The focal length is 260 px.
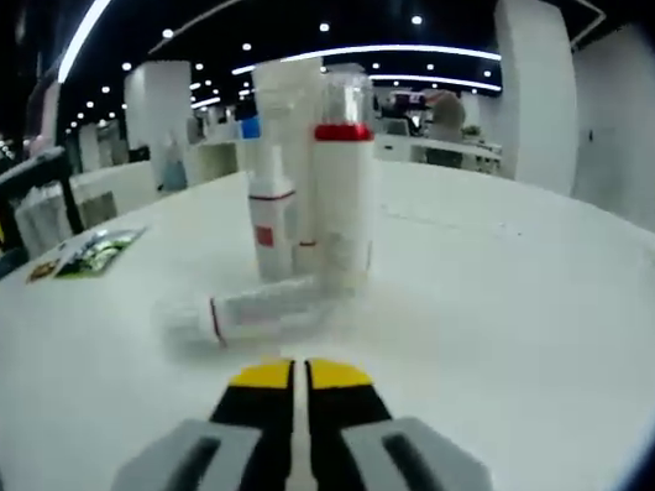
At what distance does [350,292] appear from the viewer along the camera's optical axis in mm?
204

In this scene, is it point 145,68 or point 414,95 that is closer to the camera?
point 145,68

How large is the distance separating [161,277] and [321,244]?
0.167 m

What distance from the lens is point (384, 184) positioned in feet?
1.783

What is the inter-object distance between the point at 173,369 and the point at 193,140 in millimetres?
4000

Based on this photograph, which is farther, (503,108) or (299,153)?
(503,108)

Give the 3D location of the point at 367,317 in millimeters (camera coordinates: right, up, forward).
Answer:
(30, -52, 181)

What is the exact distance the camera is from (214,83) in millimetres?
4335

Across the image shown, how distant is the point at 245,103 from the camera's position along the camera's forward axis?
3.280 meters

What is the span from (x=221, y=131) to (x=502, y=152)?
11.143 ft

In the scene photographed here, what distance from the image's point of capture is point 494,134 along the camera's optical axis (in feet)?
13.660

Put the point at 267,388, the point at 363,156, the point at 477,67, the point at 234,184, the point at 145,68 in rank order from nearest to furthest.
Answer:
the point at 267,388, the point at 363,156, the point at 234,184, the point at 145,68, the point at 477,67

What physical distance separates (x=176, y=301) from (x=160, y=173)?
4565 millimetres

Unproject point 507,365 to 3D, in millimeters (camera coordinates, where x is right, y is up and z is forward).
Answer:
(122, -78, 128)

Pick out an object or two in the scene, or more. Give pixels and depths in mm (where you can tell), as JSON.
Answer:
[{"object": "small clear-capped bottle", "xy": [245, 311]}, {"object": "white tube", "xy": [273, 184], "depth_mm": 164}, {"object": "white table", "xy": [523, 320]}, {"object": "red-collared spray bottle", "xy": [344, 197], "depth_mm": 169}]

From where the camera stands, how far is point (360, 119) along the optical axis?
0.514 ft

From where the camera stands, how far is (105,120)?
10.767ft

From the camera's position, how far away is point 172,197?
0.510 metres
